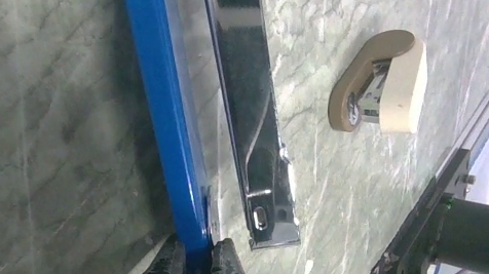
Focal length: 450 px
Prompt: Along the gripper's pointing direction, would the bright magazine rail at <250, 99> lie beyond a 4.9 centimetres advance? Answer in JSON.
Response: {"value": false}

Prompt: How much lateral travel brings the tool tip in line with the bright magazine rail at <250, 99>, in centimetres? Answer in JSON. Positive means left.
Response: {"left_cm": -1.4}

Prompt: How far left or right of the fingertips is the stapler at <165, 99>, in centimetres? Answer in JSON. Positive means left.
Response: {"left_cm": 0.9}

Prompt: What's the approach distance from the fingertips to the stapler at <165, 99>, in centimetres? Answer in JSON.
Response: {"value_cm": 1.3}

